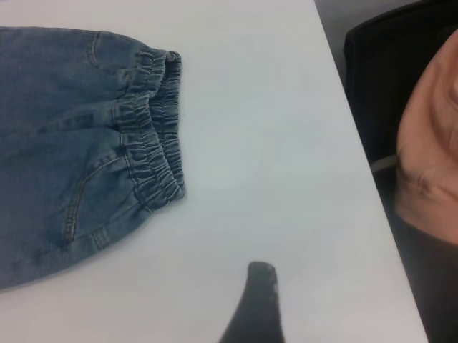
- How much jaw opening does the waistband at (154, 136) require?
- Maybe 7.3 cm.
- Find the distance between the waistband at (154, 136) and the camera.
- The camera is 53.0 cm from the waistband at (154, 136).
